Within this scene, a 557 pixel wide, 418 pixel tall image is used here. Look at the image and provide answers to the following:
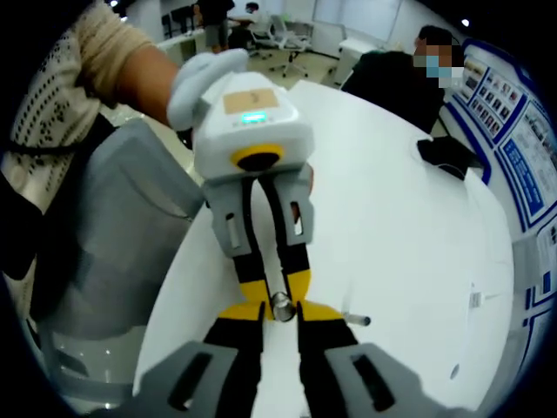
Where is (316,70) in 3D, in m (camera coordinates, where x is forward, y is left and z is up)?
(2.209, -0.552, 2.308)

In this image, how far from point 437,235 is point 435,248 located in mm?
31

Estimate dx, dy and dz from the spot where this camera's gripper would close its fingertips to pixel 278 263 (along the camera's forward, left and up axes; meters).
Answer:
(0.100, 0.009, 0.001)

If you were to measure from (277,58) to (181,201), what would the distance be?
3475 mm

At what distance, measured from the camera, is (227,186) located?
0.443 feet

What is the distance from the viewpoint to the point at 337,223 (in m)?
0.257

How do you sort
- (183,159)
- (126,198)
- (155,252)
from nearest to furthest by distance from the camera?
(126,198) → (155,252) → (183,159)

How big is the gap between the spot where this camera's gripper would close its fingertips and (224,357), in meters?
0.084

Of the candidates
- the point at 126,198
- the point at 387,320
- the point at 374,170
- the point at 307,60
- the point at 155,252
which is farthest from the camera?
the point at 307,60

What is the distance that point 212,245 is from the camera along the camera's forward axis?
0.746ft

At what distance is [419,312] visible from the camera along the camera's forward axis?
20.2cm

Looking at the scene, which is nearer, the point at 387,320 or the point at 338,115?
the point at 387,320

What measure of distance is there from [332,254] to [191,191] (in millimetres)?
216

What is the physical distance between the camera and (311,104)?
0.393 meters

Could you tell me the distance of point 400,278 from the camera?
0.226m

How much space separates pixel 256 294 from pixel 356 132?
1.256ft

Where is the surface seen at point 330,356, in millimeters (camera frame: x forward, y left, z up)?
(48, -17, -49)

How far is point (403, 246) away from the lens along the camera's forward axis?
0.820 feet

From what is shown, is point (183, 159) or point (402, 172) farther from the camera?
point (183, 159)

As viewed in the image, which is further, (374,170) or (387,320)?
(374,170)

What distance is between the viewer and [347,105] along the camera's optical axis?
1.364ft

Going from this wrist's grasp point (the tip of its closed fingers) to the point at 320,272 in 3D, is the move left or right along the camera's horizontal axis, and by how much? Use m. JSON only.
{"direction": "right", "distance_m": 0.046}

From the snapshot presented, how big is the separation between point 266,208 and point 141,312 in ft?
0.948

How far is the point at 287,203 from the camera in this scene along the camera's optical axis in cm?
13.8

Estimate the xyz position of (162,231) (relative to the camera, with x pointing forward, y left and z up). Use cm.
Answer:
(25.4, 19.5, -2.6)

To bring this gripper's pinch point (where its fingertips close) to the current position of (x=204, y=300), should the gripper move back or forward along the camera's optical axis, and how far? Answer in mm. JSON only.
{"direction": "forward", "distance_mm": 70}

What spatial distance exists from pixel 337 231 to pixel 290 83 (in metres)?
2.319
